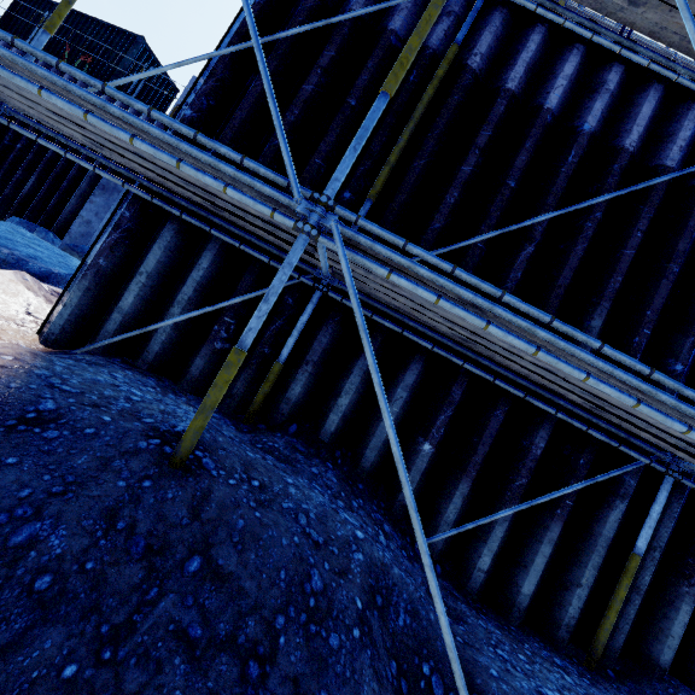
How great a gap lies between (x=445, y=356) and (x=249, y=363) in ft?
6.66

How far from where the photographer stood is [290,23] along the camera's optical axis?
441cm

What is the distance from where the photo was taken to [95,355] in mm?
3864

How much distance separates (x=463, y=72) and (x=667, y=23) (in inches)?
81.6

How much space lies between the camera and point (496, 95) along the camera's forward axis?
172 inches

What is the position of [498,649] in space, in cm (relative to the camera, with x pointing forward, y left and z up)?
(314, -123, -246)

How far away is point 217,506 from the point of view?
2.27 meters

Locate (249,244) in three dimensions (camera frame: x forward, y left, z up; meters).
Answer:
(4.30, 1.09, 1.15)

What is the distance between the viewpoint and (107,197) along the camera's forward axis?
9955mm

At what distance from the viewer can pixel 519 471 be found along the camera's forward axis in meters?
3.96

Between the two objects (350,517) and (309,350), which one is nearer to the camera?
(350,517)

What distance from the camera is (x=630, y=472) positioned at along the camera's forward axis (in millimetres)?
3963

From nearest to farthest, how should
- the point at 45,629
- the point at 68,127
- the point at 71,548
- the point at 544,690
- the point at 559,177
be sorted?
1. the point at 45,629
2. the point at 71,548
3. the point at 544,690
4. the point at 68,127
5. the point at 559,177

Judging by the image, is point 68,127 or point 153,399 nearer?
point 153,399

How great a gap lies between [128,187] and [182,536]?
11.9 ft

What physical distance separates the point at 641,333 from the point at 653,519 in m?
1.87

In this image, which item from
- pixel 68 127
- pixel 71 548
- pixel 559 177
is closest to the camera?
pixel 71 548

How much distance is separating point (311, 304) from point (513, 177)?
2650 mm

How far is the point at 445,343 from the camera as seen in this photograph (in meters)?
3.94

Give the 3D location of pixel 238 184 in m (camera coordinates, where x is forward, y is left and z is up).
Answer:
(2.75, 0.77, 1.16)

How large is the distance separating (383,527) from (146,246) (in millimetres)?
3836

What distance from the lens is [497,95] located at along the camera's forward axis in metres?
4.36

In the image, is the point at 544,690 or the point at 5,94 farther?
the point at 5,94
